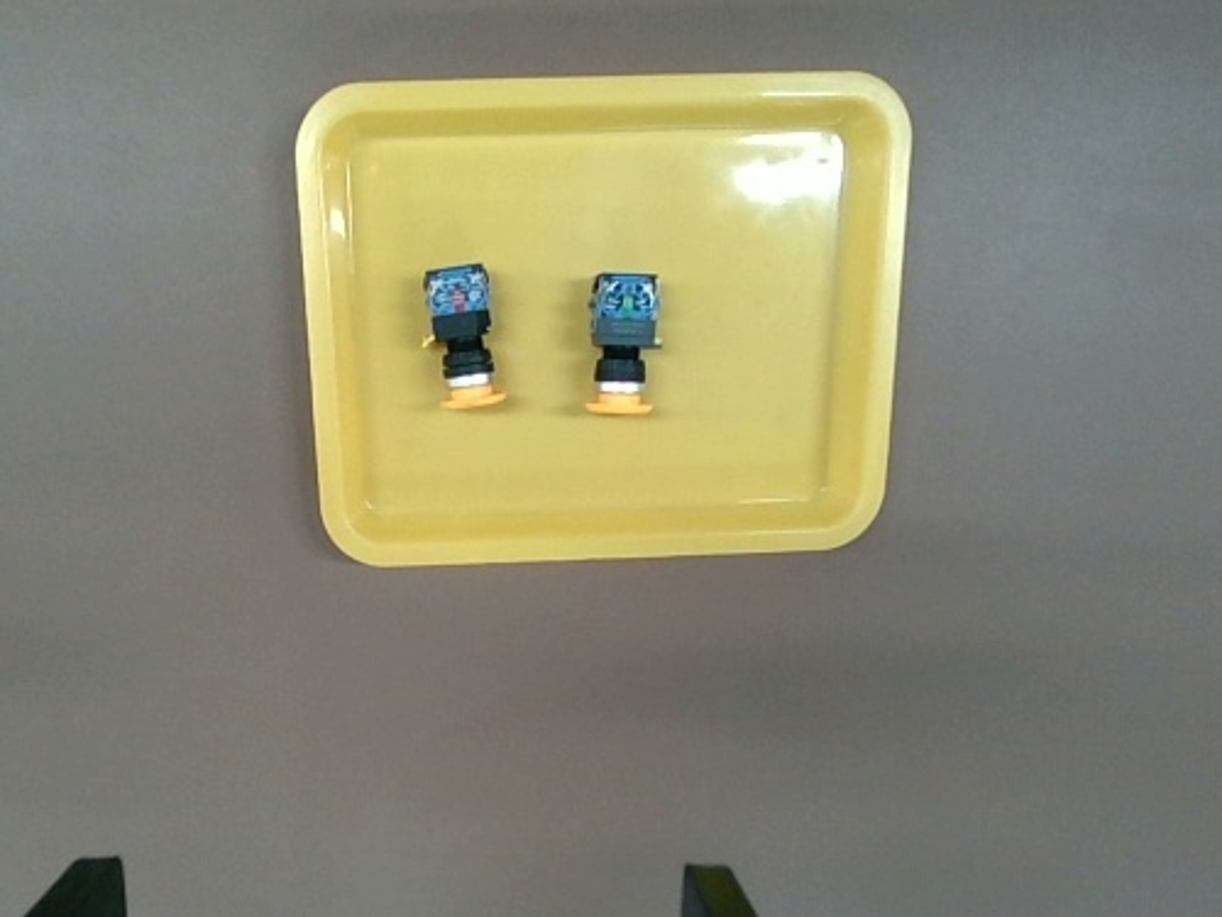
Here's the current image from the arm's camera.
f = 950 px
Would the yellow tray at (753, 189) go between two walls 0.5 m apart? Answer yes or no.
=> yes
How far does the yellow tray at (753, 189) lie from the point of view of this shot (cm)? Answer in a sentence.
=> The camera sees the yellow tray at (753, 189) at a depth of 54.1 cm.
